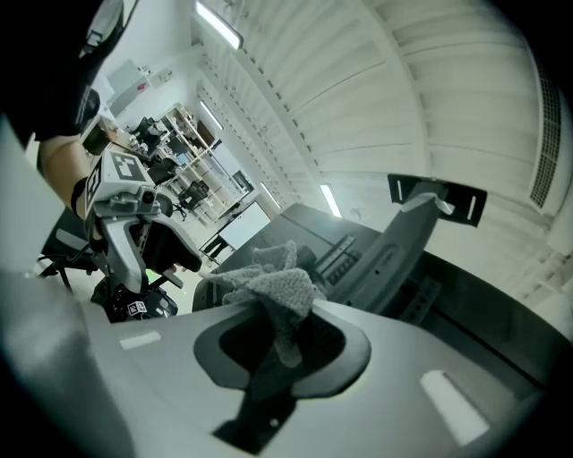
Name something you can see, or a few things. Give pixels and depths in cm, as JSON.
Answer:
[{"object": "cloth", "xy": [269, 284], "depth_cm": 8.3}]

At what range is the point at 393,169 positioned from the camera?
1190 mm

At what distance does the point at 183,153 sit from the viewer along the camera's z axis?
3138mm

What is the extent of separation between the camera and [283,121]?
5.879ft

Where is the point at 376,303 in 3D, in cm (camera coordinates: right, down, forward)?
(11.7, 9.9, 14.4)

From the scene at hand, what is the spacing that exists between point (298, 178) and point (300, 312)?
3.305 metres

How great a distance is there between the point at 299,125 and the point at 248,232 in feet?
6.568

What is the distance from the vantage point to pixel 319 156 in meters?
2.057

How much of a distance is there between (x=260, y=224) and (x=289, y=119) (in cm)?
188.2

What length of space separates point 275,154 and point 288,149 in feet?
2.309

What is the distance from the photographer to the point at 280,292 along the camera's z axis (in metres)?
0.082

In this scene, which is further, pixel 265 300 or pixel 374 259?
pixel 374 259

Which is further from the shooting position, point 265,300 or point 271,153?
point 271,153

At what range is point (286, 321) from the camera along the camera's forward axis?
8.7 centimetres

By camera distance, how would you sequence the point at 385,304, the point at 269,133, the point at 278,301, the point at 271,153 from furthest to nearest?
1. the point at 271,153
2. the point at 269,133
3. the point at 385,304
4. the point at 278,301

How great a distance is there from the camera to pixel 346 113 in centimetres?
113.5

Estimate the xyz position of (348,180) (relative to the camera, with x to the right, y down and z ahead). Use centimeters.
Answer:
(94.6, -73.4, 190.8)

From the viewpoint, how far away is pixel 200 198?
9.826ft
